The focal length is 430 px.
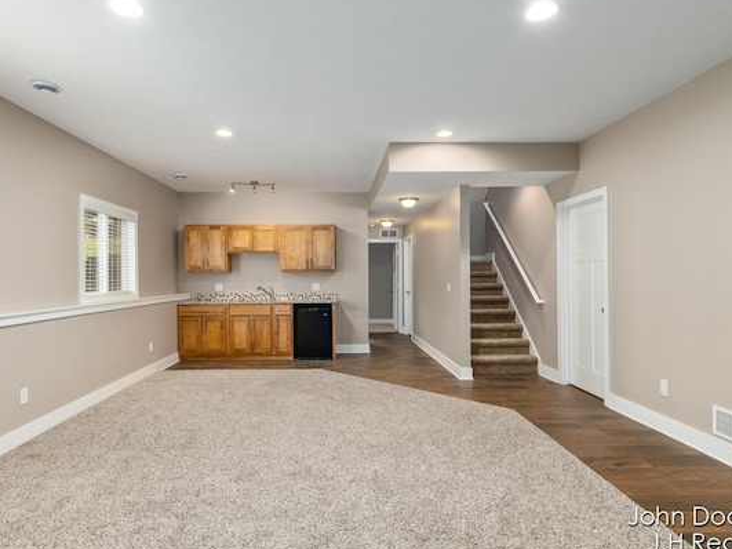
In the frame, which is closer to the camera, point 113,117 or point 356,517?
point 356,517

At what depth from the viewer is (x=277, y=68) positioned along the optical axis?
9.30 ft

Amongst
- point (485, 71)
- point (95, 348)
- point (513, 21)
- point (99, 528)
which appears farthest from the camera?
point (95, 348)

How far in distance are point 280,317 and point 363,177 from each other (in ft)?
8.15

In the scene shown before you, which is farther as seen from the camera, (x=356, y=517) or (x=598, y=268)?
(x=598, y=268)

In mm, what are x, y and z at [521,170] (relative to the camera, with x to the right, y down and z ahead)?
(1651, -1111, 4658)

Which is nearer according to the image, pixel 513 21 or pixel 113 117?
pixel 513 21

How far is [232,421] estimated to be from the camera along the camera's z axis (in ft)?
12.2

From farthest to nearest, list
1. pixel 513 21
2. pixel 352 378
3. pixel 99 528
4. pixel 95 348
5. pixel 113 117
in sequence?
pixel 352 378 → pixel 95 348 → pixel 113 117 → pixel 513 21 → pixel 99 528

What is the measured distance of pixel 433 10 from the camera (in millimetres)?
2280

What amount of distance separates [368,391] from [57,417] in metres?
2.99

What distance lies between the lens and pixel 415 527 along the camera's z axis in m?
2.13

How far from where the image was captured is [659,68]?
3048mm

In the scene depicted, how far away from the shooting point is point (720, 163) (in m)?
3.08

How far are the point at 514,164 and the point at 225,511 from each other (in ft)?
13.6

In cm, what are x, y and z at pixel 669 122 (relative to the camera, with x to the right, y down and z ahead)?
(237, -119, 349)

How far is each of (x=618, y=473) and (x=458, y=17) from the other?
2.94 m

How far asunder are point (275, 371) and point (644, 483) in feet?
13.8

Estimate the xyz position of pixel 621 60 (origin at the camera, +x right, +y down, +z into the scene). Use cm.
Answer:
(166, -140, 290)

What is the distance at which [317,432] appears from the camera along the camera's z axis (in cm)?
346

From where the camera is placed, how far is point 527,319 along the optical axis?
20.0 feet

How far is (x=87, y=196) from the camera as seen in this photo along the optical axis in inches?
167

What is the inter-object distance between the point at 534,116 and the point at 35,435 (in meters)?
5.01
